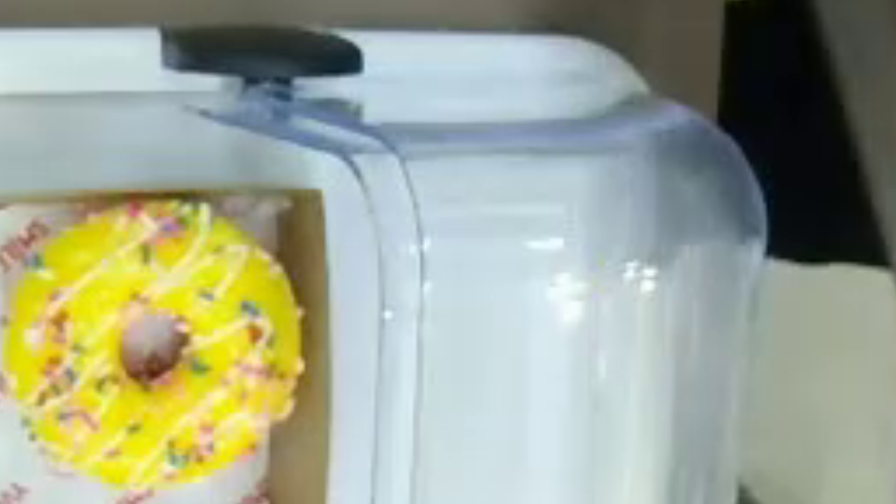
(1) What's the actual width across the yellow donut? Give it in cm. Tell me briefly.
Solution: The yellow donut is approximately 8.9 cm in width.
